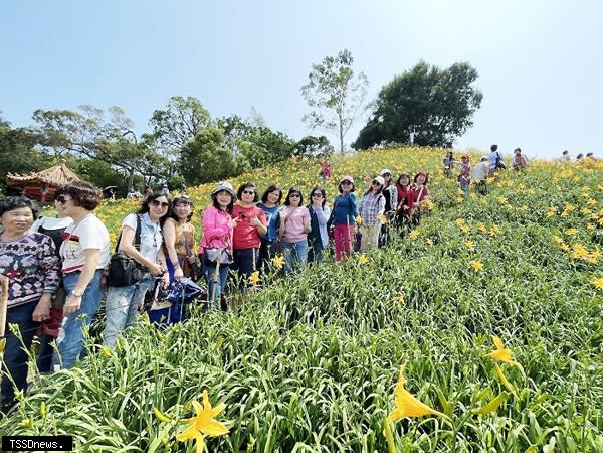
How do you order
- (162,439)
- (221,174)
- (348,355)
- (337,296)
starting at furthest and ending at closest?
(221,174), (337,296), (348,355), (162,439)

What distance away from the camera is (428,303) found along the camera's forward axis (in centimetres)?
348

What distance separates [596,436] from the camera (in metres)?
1.49

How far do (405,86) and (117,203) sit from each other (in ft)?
90.0

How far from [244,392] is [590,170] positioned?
11.7 meters

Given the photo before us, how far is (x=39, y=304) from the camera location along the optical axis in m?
2.45

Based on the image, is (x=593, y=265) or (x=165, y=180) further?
(x=165, y=180)

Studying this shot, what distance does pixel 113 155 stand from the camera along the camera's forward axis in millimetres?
31781

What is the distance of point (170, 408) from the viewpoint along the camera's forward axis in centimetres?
170

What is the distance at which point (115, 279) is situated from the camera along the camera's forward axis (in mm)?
2629

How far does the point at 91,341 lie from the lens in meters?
1.89

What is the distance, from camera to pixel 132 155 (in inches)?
1277

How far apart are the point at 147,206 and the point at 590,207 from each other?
7712 millimetres

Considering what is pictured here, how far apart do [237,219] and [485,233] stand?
4.30 m

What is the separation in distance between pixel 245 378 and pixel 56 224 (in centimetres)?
197

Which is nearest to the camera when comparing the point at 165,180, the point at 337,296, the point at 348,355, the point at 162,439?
the point at 162,439

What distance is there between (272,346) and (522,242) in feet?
15.2

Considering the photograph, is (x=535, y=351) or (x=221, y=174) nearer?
(x=535, y=351)

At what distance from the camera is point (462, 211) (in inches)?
285

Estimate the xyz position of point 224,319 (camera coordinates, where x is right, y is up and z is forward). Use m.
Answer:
(-0.61, -0.73, 2.73)

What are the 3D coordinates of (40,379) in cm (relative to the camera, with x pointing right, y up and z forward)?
(-134, -78, 178)

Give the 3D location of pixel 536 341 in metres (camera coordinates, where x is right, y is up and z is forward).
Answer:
(1.68, -0.83, 2.49)

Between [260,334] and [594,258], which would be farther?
[594,258]
